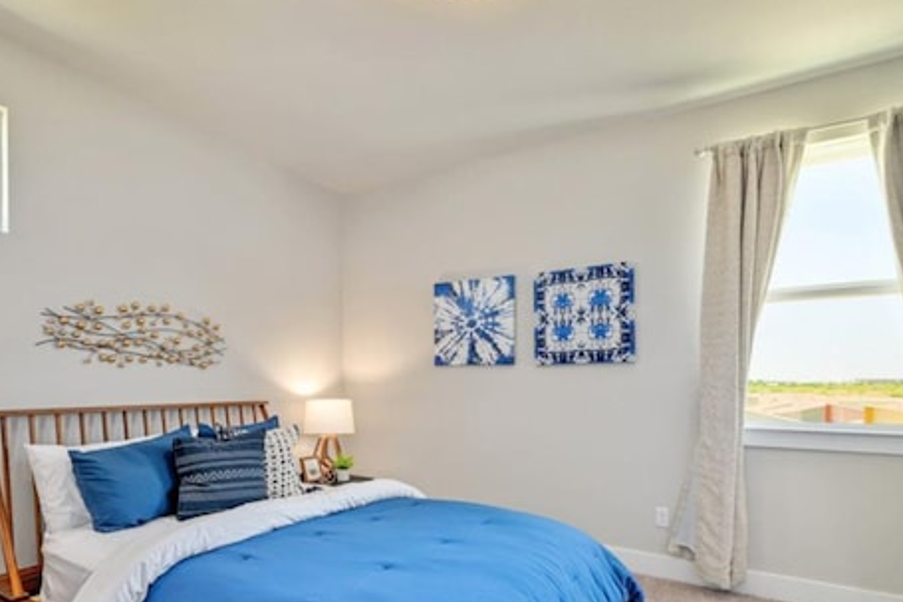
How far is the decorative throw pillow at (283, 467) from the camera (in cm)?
301.4
